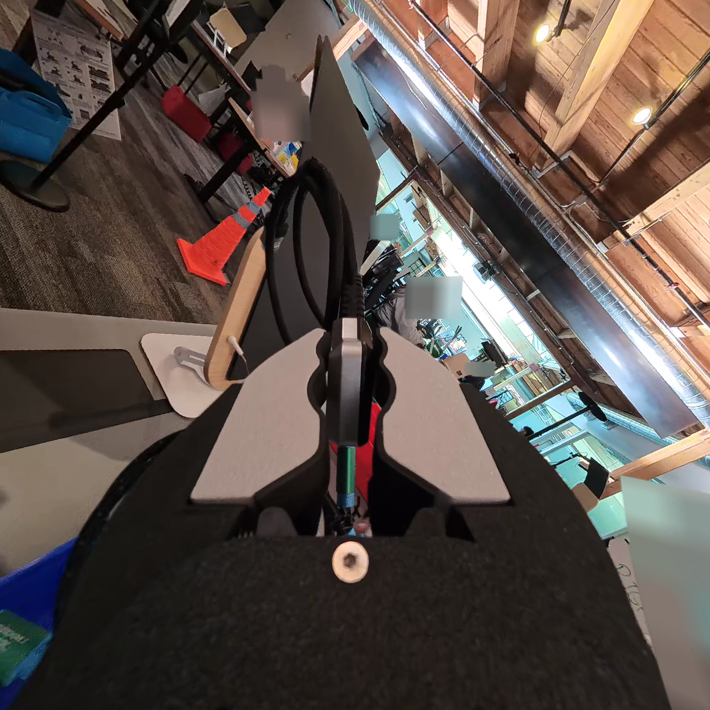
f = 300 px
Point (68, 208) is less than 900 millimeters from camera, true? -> no
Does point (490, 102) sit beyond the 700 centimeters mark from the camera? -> no
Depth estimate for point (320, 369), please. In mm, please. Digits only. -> 100
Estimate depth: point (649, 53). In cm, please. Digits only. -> 225.6
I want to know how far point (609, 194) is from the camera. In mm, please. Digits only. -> 3479
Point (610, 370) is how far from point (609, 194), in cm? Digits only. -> 215.4
